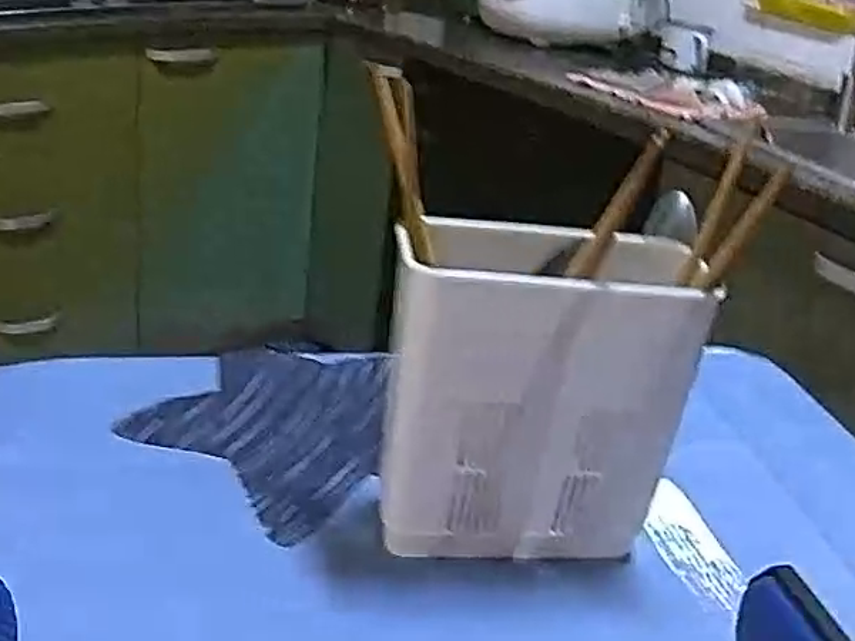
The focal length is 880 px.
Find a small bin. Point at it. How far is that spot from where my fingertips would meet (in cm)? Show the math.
Where the fingertips would meet: at (374, 563), depth ≈ 13.1 cm
Small bin: at (536, 395), depth ≈ 38.7 cm
Ahead = object depth − fingertip depth = 38.7 − 13.1 = 25.6 cm
Right of the fingertips ≈ 7.2 cm
Down from the fingertips ≈ -0.8 cm
Distance = √(ahead² + right² + down²) = √(25.6² + 7.2² + (-0.8)²) = 26.6 cm
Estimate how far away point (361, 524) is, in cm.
45.5
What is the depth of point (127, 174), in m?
1.659
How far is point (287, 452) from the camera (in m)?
0.507
